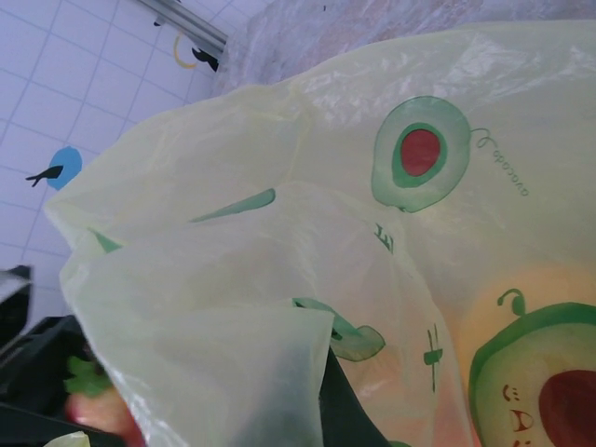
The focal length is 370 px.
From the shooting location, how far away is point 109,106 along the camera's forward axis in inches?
27.65

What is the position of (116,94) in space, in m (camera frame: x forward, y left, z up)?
(0.708, 0.362, 0.254)

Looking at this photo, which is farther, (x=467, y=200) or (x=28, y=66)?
(x=28, y=66)

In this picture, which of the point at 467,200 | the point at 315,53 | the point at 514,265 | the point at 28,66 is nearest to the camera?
the point at 514,265

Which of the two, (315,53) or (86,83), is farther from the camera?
(86,83)

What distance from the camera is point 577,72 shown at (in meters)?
0.187

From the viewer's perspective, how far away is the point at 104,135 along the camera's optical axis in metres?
0.703

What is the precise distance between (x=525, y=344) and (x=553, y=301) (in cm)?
2.4

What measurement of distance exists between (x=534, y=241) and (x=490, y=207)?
29mm

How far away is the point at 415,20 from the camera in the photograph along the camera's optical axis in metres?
0.324

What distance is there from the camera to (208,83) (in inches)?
32.03

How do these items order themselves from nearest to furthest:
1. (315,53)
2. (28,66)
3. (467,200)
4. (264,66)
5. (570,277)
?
(570,277), (467,200), (315,53), (264,66), (28,66)

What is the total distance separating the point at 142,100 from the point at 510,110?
72.1cm

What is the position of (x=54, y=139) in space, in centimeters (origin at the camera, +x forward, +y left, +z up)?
(65.6, 45.0, 15.4)

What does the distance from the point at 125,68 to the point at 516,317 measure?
0.784 metres

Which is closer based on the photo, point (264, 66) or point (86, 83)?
point (264, 66)

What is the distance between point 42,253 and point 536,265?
2.505 ft

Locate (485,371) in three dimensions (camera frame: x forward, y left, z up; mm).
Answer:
(179, -92, -73)

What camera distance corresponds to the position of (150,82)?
0.743 meters

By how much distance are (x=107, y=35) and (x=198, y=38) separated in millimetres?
178

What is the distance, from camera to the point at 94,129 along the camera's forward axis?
692 millimetres

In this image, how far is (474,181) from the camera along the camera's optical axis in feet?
0.692

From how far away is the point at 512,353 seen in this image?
175 mm
